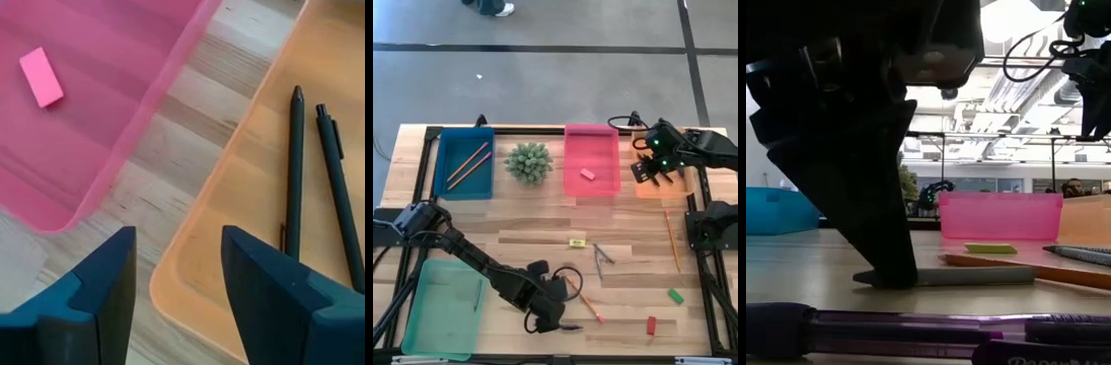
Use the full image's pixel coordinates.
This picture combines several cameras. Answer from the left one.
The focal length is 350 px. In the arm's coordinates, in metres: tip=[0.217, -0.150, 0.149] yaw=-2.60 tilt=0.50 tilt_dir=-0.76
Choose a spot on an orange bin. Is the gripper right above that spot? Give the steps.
Orange bin: at (273, 201)
Going straight down, the gripper lands at: (193, 231)
Offset right in the picture ~ 0.060 m
Offset up in the picture ~ 0.022 m
Picture right, in the arm's axes = (cos(yaw), sin(yaw)) = (cos(-2.60), sin(-2.60)) = (-0.857, -0.516)
Picture up, in the arm's axes = (-sin(yaw), cos(yaw)) = (0.516, -0.857)
Move = offset right * picture right + offset up * picture up = 0.060 * (-0.857, -0.516) + 0.022 * (0.516, -0.857) = (-0.040, -0.050) m
Goal = tip + move = (0.217, -0.150) + (-0.040, -0.050) = (0.177, -0.200) m
Distance to move = sqrt((-0.040)**2 + (-0.050)**2) = 0.064 m
Lined up (within 0.02 m)? 0.064 >= 0.02, so no
